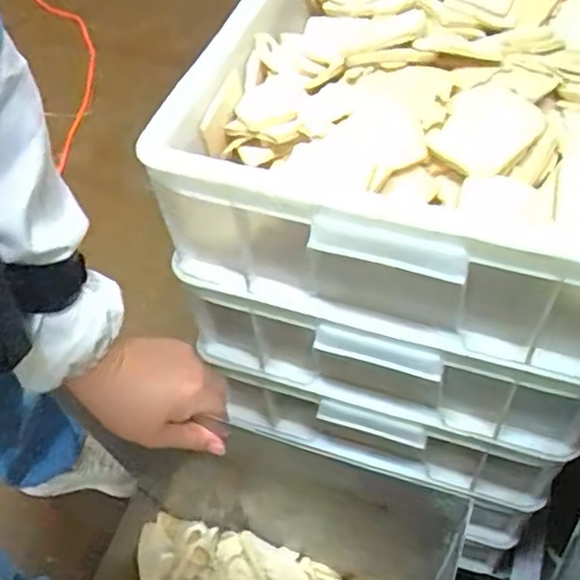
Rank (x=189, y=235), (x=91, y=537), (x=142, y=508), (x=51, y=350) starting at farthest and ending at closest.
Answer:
(x=91, y=537)
(x=142, y=508)
(x=189, y=235)
(x=51, y=350)

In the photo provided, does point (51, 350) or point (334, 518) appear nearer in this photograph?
point (51, 350)

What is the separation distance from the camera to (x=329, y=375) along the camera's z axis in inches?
26.43

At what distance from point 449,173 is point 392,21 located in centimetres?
20.0

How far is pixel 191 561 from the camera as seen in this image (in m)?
0.76

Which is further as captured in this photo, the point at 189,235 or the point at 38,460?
the point at 38,460

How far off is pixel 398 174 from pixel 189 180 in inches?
6.41

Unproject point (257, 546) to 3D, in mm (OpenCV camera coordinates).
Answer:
(-35, 275, 716)

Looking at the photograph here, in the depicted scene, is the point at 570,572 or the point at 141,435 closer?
the point at 570,572

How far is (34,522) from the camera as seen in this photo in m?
1.21

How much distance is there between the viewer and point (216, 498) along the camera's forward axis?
0.78m

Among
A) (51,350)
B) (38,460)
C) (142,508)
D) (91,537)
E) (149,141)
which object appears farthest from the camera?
(91,537)

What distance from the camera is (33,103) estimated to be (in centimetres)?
37.6

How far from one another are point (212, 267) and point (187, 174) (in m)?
0.12

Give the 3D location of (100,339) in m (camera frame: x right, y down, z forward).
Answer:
(-0.128, 0.034, 0.452)

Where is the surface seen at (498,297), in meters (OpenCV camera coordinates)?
(0.149, 0.005, 0.468)

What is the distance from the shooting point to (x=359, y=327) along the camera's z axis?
0.56 meters

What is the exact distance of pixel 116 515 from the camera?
1.21 meters

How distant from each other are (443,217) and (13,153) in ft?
0.88

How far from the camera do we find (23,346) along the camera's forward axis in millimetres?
408

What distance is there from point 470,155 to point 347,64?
13.3 cm

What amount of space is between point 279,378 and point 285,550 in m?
0.20

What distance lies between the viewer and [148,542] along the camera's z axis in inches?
30.78
